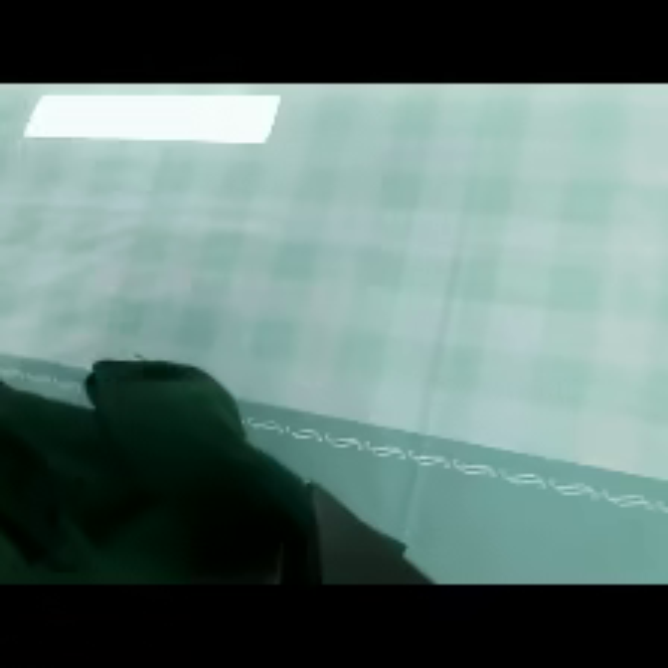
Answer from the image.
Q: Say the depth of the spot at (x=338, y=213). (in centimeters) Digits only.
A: 61.0
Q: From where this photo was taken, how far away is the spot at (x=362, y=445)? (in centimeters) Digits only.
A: 54.0
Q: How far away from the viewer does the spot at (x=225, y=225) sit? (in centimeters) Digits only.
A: 64.4
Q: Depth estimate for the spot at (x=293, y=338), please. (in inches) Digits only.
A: 23.1
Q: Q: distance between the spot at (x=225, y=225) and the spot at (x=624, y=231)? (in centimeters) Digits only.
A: 34.0
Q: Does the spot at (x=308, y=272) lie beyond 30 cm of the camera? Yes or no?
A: yes
